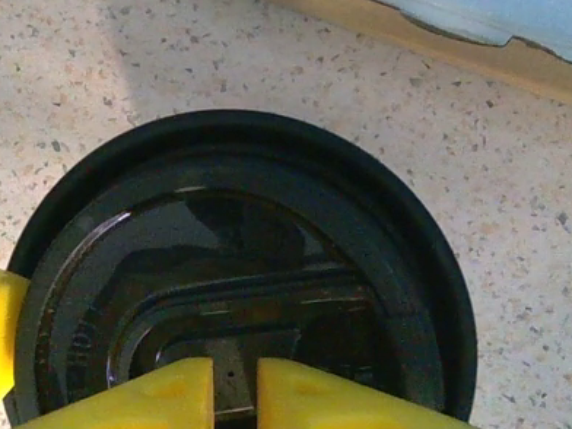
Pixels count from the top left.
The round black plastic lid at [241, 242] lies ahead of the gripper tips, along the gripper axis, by 1 cm.
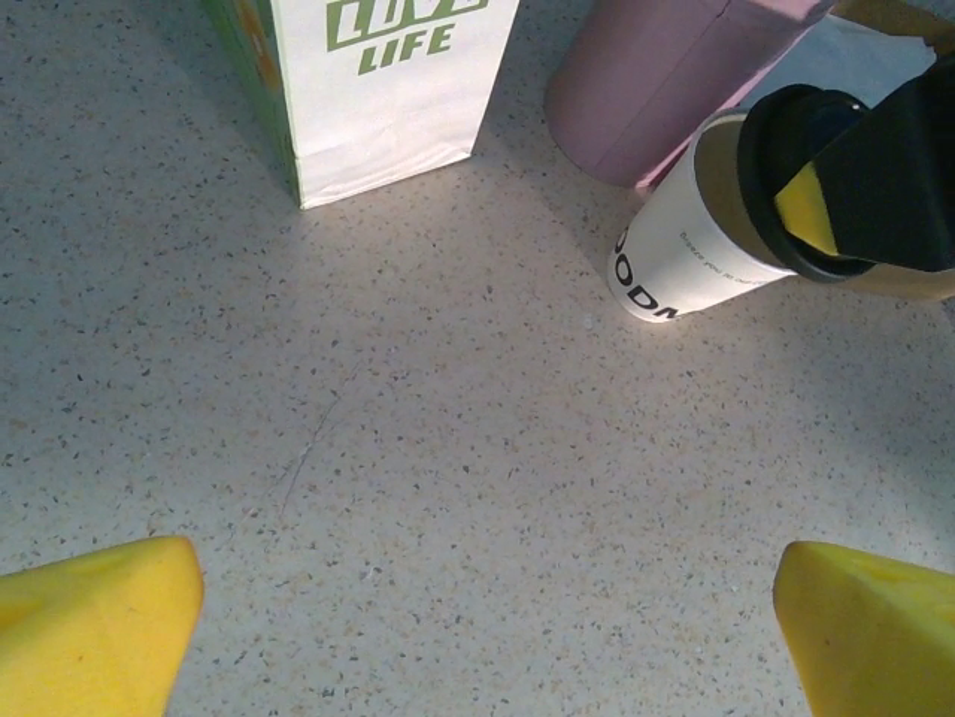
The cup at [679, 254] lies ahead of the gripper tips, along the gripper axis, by 22 cm.
